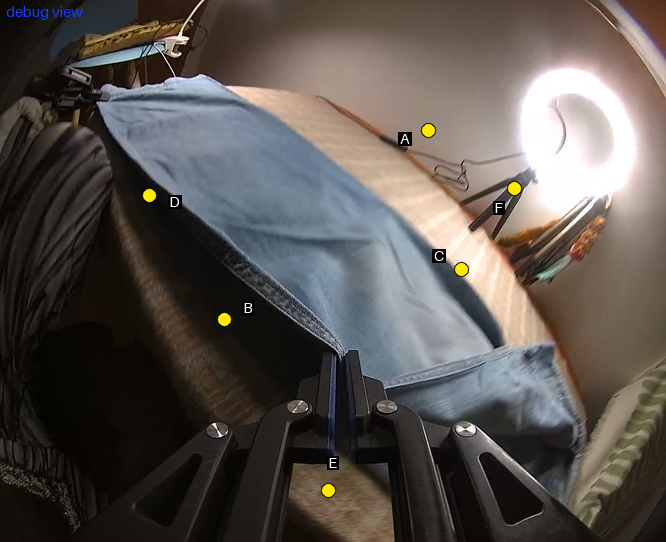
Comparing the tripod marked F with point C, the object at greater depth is the tripod marked F.
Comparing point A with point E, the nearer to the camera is point E.
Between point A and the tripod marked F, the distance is 10 inches.
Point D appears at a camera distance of 6 inches.
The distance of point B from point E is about 4 inches.
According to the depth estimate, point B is 5 inches from the camera.
